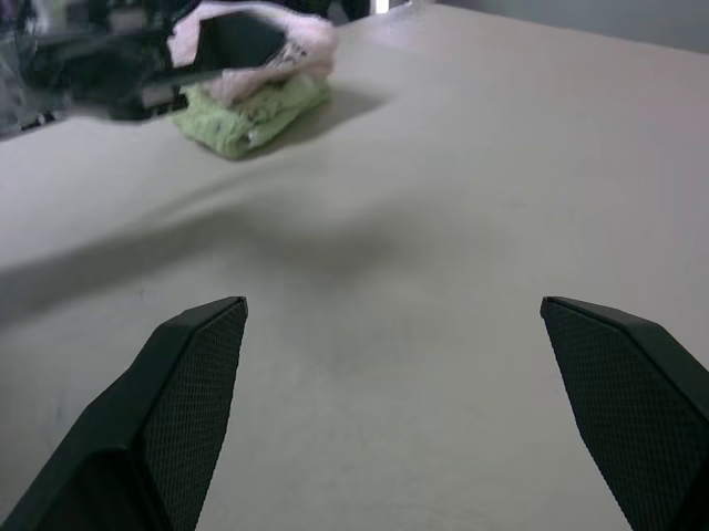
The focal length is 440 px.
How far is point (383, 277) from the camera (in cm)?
27.8
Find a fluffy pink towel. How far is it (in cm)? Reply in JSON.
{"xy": [311, 33], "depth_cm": 42.4}
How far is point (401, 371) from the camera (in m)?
0.225
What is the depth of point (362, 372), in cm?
22.7
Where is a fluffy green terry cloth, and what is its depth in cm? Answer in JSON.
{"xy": [242, 127], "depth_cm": 41.1}
